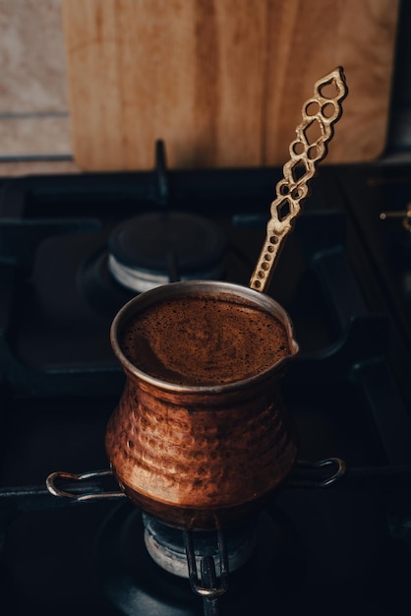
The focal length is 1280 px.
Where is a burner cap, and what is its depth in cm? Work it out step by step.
Location: (165, 250)
Opposite edges: (109, 255), (225, 244)
Apparent size = √((225 - 109)² + (255 - 244)²) = 117 px
Actual size ≈ 6.7 cm
Distance = focal length · actual size / apparent size = 1280 · 6.7 / 117 = 73.3 cm
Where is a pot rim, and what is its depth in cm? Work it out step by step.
Location: (195, 288)
Opposite edges: (110, 332), (293, 330)
Apparent size = √((293 - 110)² + (332 - 330)²) = 183 px
Actual size ≈ 7.7 cm
Distance = focal length · actual size / apparent size = 1280 · 7.7 / 183 = 53.9 cm
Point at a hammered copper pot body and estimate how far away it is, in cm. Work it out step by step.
Location: (201, 431)
Opposite edges: (197, 527), (206, 281)
Apparent size = √((206 - 197)² + (527 - 281)²) = 246 px
Actual size ≈ 9.8 cm
Distance = focal length · actual size / apparent size = 1280 · 9.8 / 246 = 51.0 cm
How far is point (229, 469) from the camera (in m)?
0.510
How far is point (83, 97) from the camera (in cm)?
83.8
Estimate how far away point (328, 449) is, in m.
0.637
